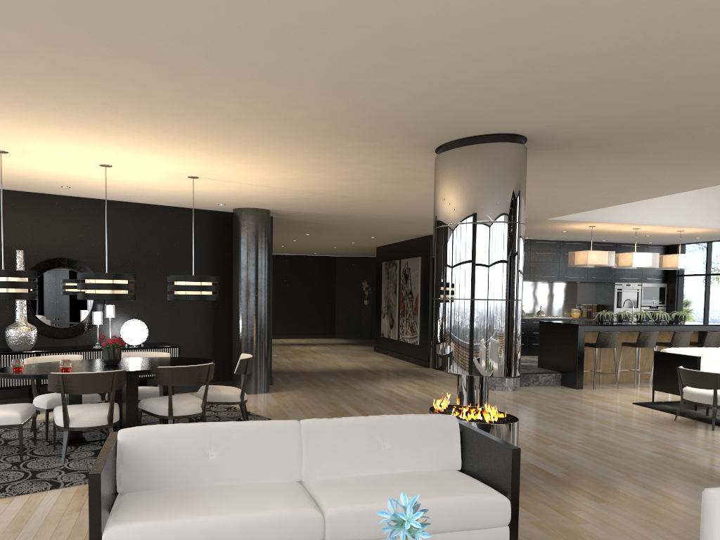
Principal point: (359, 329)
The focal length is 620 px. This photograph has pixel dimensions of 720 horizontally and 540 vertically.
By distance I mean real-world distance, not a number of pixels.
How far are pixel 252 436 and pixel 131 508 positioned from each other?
726 mm

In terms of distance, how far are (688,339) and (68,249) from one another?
9833 millimetres

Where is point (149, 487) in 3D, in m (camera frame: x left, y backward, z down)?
(1.09, -3.22, 0.82)

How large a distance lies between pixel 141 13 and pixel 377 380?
8.60m

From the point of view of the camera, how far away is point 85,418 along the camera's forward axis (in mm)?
5445

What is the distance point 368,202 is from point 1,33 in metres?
5.69

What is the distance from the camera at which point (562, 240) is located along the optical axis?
531 inches

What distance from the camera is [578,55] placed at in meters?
3.13

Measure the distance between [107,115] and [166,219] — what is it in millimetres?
4685

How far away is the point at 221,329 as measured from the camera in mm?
9547

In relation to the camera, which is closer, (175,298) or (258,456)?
(258,456)

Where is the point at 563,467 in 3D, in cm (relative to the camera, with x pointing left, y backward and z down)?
(-182, -553, 123)

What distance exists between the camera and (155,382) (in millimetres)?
5861

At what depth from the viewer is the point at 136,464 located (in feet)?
10.5

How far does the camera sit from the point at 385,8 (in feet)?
8.68

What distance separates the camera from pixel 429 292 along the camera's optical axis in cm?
1272

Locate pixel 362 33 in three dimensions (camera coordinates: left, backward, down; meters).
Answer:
(-0.01, -2.91, -1.39)

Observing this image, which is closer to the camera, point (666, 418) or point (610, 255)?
point (666, 418)

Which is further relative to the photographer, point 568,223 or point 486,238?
point 568,223

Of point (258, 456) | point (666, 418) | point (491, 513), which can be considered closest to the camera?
point (491, 513)

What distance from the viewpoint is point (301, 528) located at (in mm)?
2842

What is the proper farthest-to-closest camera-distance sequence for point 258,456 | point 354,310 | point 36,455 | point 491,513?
point 354,310 → point 36,455 → point 258,456 → point 491,513

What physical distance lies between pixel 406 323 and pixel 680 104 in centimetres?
1019
